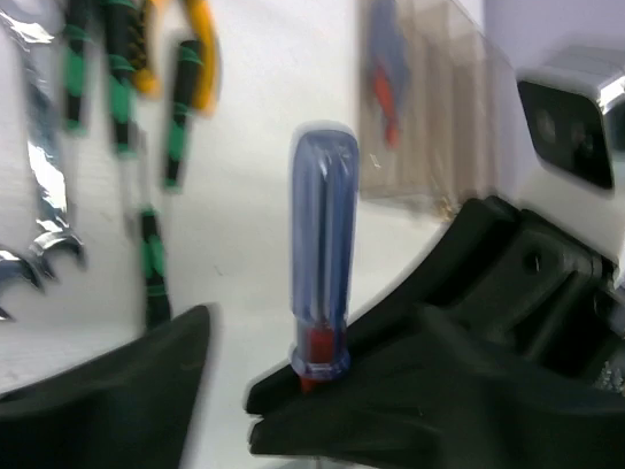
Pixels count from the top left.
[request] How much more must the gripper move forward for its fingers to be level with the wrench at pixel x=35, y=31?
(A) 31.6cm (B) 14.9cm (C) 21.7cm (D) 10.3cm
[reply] B
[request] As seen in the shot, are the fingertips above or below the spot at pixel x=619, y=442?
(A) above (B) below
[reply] A
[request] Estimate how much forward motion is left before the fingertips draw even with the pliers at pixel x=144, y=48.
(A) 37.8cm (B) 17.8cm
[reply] B
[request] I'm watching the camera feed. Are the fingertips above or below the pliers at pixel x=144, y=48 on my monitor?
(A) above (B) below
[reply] B
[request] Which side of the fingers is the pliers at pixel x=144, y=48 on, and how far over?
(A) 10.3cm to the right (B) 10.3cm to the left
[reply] B
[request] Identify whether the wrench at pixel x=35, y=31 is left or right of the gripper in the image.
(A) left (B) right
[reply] A
